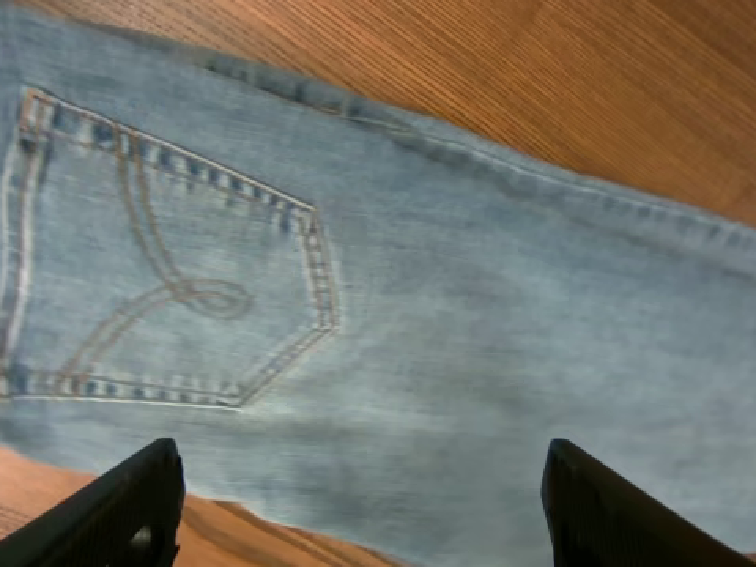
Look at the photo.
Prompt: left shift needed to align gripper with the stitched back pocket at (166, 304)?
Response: yes

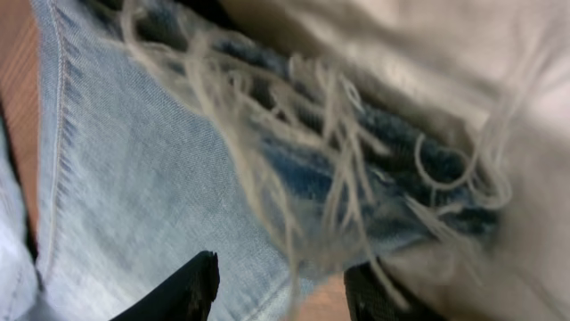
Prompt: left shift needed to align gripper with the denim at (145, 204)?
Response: yes

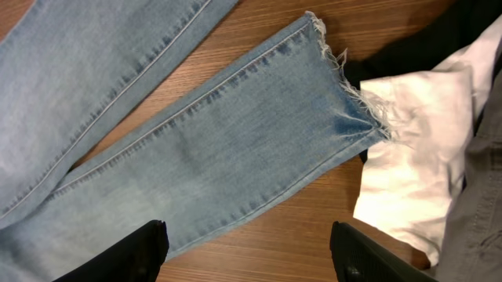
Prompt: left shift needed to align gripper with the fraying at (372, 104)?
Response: no

